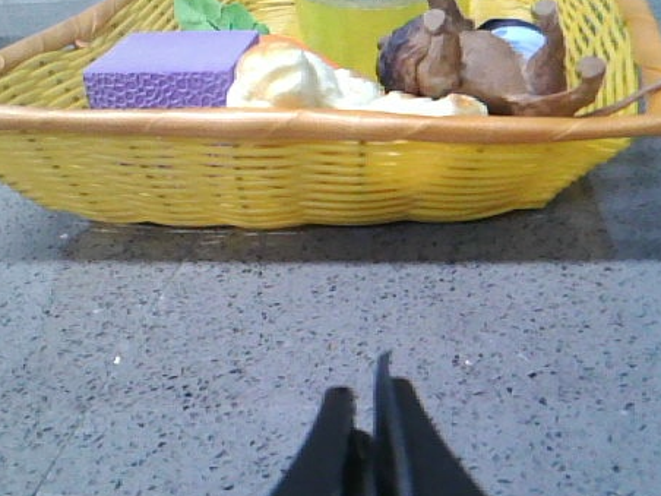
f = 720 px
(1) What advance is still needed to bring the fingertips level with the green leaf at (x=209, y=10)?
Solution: The green leaf at (x=209, y=10) is 32.5 centimeters ahead.
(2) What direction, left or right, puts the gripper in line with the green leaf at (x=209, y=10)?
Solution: Going by the photo, left.
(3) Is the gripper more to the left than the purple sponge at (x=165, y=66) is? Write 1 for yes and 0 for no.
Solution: 0
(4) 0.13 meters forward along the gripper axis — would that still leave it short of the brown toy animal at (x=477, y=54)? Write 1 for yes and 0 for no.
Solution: 1
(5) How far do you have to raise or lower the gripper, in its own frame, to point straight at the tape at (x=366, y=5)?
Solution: The up/down move of the end effector in its own frame that lines it up with the tape at (x=366, y=5) is 5.3 centimeters up.
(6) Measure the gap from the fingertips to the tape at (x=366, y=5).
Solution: Something like 34.6 centimeters.
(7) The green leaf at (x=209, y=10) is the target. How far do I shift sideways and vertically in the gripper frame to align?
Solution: To center the green leaf at (x=209, y=10) on the tool axis, the gripper moves 8.7 centimeters to the left and 5.0 centimeters up.
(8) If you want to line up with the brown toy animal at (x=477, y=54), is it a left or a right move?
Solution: I'm going with right.
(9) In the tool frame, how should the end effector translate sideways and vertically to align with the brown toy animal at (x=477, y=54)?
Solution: Move 4.2 centimeters to the right and 4.1 centimeters up.
